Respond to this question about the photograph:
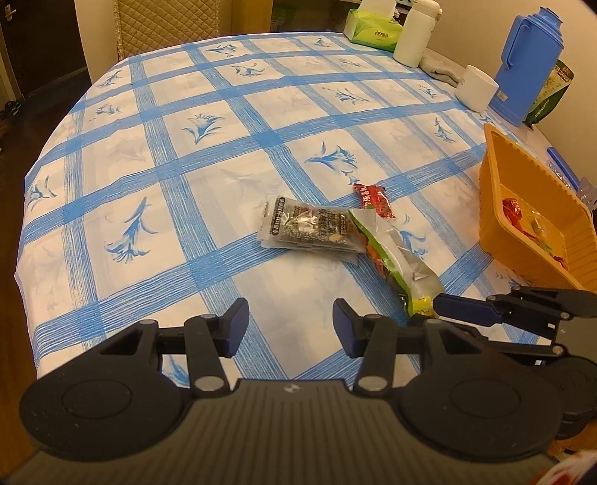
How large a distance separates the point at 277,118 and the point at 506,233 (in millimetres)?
291

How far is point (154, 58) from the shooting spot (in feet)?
1.323

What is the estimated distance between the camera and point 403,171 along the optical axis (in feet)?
1.000

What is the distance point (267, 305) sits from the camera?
0.662 feet

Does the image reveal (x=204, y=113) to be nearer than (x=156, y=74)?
Yes

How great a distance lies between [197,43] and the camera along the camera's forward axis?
45.0cm

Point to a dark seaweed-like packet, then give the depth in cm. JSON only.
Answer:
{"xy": [310, 228], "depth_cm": 21.8}

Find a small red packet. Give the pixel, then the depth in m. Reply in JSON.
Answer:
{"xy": [375, 200], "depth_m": 0.253}

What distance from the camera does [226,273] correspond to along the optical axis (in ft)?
0.691

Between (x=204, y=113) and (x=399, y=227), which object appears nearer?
(x=399, y=227)

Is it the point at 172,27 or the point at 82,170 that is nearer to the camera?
the point at 82,170

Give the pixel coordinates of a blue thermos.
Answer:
(526, 60)

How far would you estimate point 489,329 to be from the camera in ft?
0.686

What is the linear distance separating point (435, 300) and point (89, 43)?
4.816 feet

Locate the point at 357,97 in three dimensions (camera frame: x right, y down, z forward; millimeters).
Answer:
(103, -216, 387)

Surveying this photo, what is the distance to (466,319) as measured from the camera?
6.70 inches

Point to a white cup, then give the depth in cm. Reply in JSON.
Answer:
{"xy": [478, 88], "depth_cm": 41.8}

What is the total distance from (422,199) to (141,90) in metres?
0.420

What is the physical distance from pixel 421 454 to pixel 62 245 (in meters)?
0.292

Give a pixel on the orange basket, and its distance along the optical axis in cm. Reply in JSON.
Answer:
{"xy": [496, 209], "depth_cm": 20.6}

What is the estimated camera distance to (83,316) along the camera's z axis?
0.171 meters

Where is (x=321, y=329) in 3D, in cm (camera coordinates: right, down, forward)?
(2.2, 6.9, 19.7)
